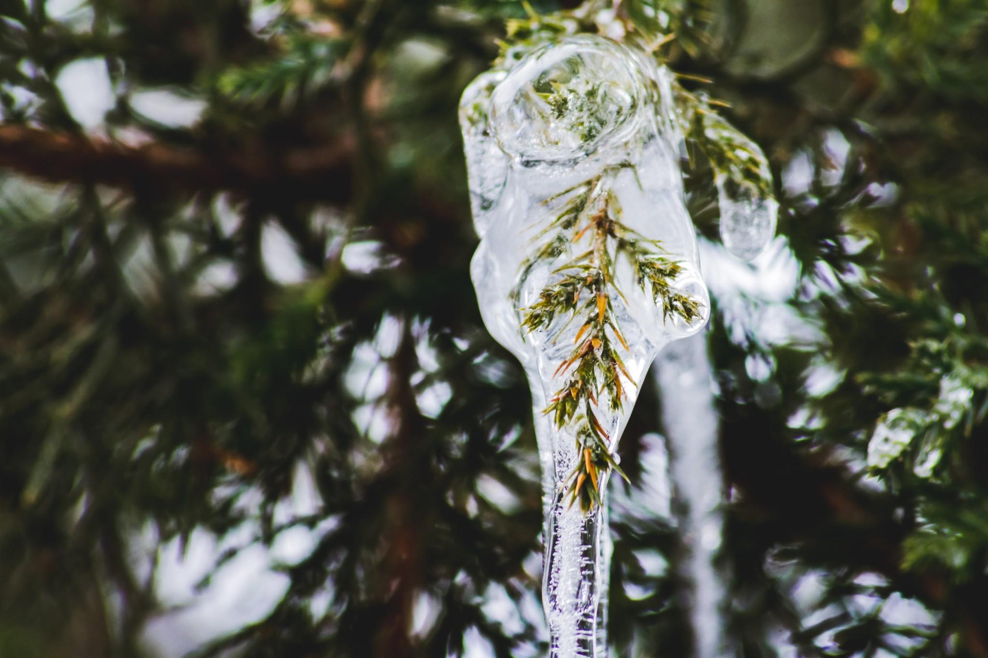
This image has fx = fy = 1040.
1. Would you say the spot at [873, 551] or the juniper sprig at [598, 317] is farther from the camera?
the spot at [873, 551]
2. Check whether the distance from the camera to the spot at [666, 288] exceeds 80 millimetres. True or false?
true
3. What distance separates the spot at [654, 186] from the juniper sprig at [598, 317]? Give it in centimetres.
roughly 3.2 centimetres
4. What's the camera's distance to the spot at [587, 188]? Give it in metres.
roughly 0.203 metres
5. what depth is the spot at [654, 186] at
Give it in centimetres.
roughly 20.3 centimetres
